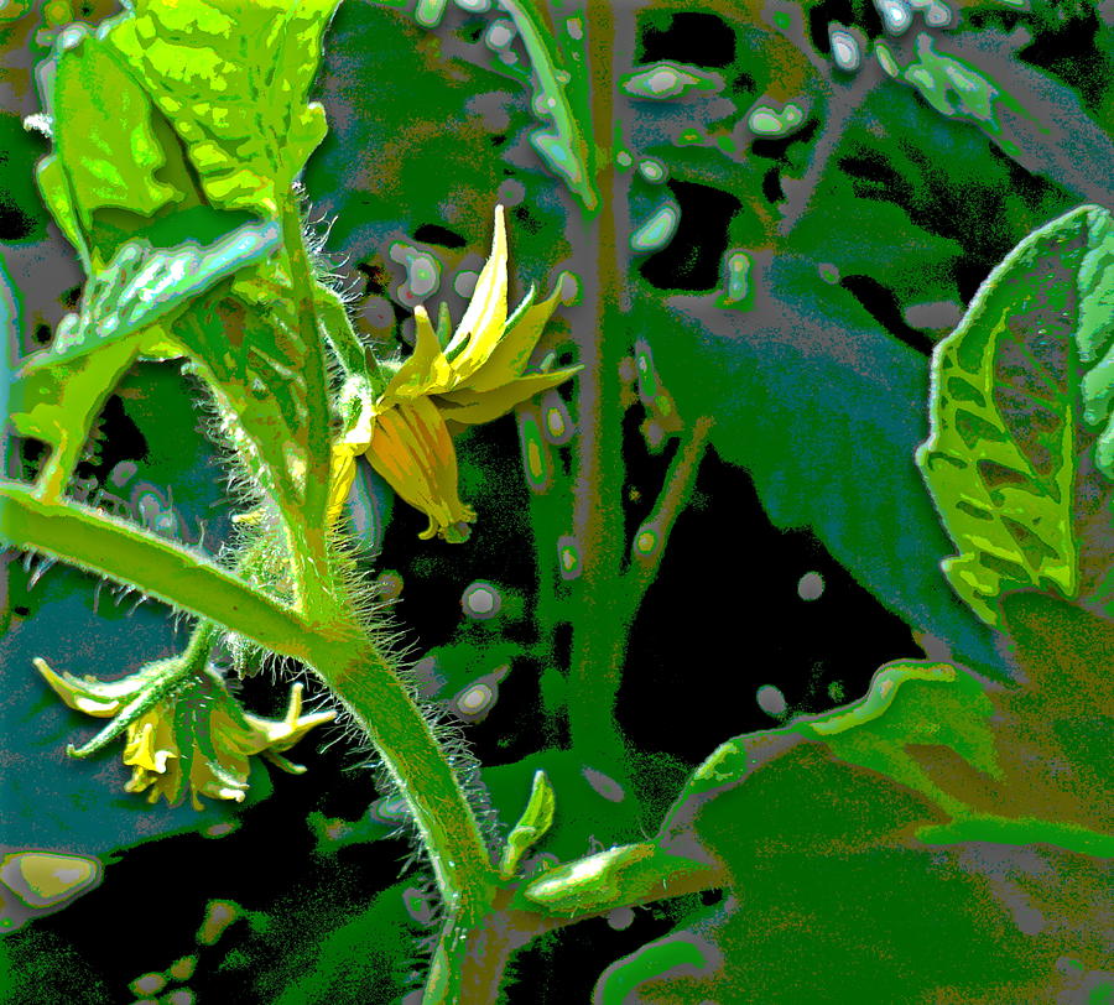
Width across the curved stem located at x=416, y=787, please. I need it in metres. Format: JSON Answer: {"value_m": 0.005}
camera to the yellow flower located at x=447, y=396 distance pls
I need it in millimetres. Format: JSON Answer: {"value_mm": 122}
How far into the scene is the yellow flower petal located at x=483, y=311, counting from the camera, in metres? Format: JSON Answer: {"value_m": 0.120}
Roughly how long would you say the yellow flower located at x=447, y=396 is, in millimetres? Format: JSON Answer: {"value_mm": 28}
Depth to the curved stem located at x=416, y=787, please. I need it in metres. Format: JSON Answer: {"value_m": 0.122}
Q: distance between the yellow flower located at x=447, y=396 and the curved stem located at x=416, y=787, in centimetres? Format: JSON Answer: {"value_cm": 3.3}
